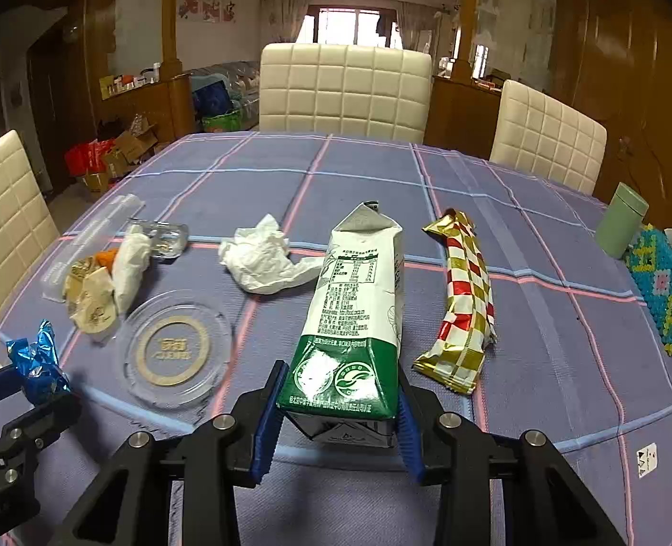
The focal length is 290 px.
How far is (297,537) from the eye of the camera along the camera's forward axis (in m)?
0.096

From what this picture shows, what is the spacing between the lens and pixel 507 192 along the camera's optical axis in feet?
1.297

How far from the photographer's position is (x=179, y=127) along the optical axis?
71.52 inches

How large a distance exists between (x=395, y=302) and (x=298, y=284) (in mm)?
105

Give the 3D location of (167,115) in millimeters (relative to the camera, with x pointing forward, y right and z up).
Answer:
(1731, -1272, 1224)

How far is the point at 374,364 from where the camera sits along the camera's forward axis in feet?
0.306

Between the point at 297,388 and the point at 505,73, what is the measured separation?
251.6 centimetres

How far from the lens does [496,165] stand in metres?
0.492

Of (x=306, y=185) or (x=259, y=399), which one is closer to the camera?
(x=259, y=399)

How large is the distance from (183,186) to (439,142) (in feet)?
5.781

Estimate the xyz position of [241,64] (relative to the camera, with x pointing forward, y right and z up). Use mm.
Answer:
(3742, -1533, 3465)

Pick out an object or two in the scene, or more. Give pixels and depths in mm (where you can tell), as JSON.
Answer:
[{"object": "green-and-white milk carton", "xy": [351, 302], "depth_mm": 115}, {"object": "green cup", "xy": [620, 226]}, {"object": "clear round lid", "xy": [175, 347]}, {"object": "white tissue", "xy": [261, 259], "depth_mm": 201}, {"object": "red-gold checked wrapper", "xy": [466, 302], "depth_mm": 171}, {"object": "beaded box", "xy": [670, 288]}]

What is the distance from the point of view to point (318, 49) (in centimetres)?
52.3

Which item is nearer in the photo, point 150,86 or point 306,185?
point 306,185

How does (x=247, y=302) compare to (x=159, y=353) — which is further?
(x=247, y=302)

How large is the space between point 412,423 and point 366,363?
0.026 metres

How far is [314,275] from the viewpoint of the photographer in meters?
0.211

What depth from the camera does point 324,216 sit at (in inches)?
11.55
